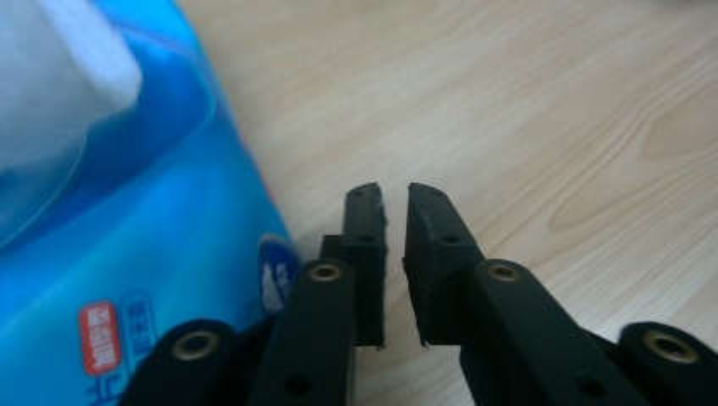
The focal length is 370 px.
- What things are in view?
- A blue pack with white material in it, a black gripper, a wood-grain surface.
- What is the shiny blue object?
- It looks like a soft pack of wipes.
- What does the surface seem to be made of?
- Light wood or wood-look laminate.
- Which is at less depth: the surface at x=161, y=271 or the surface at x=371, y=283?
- Of the surface at x=161, y=271 and the surface at x=371, y=283, the shallower in depth is the surface at x=371, y=283.
